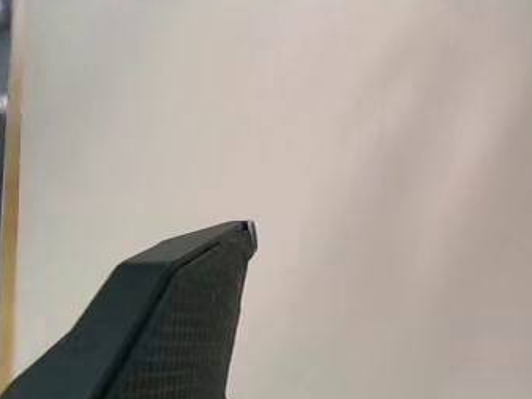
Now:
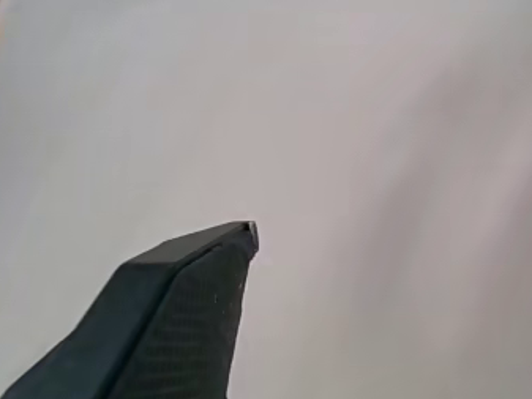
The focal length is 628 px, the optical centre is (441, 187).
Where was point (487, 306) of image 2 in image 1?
[508, 212]
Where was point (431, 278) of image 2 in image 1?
[456, 195]
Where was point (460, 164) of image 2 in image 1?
[466, 95]
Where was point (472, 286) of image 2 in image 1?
[493, 197]
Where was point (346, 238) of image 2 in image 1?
[376, 171]
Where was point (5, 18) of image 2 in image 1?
[22, 13]
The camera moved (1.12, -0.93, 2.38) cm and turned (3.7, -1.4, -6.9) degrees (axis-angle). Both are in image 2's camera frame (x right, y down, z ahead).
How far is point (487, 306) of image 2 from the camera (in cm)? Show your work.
Same point in image 1: (508, 212)
Lens distortion: small
With the camera's turn undone = (508, 212) rotated by (-3.7, 1.4, 6.9) degrees = (518, 262)
Disparity in y = 262 - 306 = -44 px
Pixels from centre = 262 - 187 = 75 px
Depth = (focal length × move down - pixels from centre × move ahead) / disparity = (628 × (-0.93) - 75 × 2.38) / (-44) = (-584.04 - 178.5) / (-44) = -762.54 / (-44) = 17.3 cm
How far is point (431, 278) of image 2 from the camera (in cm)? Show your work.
Same point in image 1: (456, 195)
Lens distortion: small
With the camera's turn undone = (456, 195) rotated by (-3.7, 1.4, 6.9) degrees = (468, 238)
Disparity in y = 238 - 278 = -40 px
Pixels from centre = 238 - 187 = 51 px
Depth = (focal length × move down - pixels from centre × move ahead) / disparity = (628 × (-0.93) - 51 × 2.38) / (-40) = (-584.04 - 121.38) / (-40) = -705.42 / (-40) = 17.6 cm
